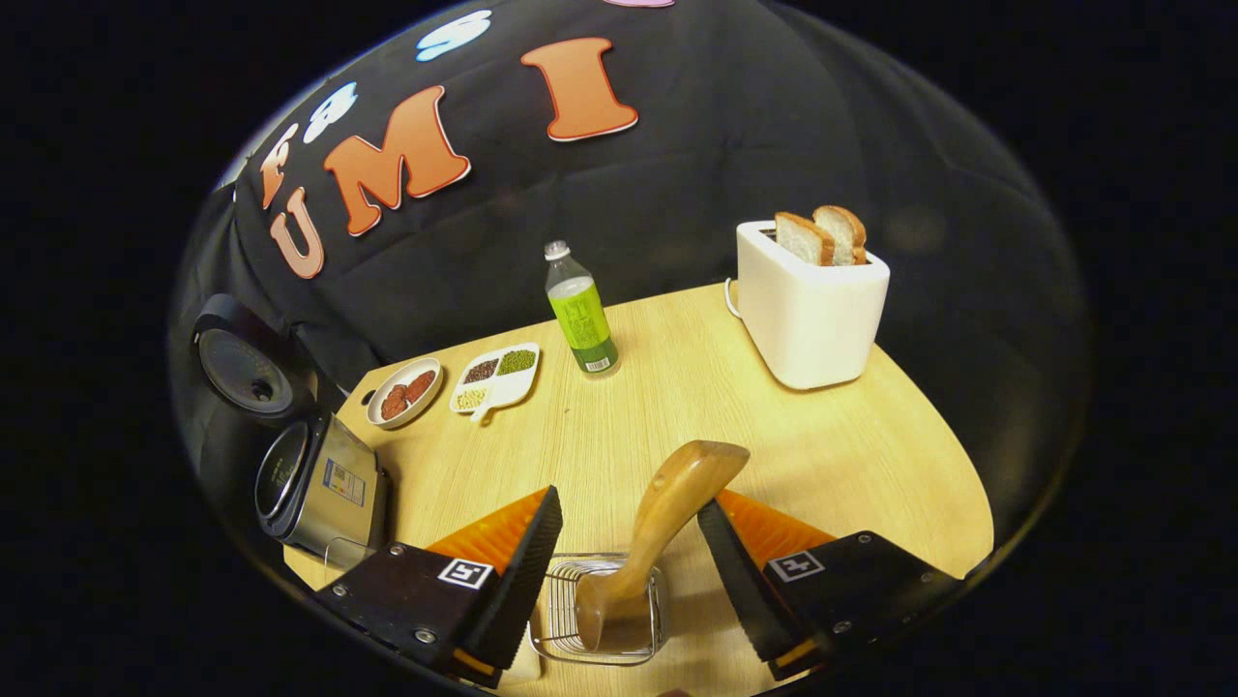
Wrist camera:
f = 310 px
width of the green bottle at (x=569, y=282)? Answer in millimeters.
56 millimeters
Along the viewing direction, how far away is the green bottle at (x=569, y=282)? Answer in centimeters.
34.4 centimeters
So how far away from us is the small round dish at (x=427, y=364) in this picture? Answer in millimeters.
557 millimeters
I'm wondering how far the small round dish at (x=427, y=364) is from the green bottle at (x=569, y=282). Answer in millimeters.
421 millimeters
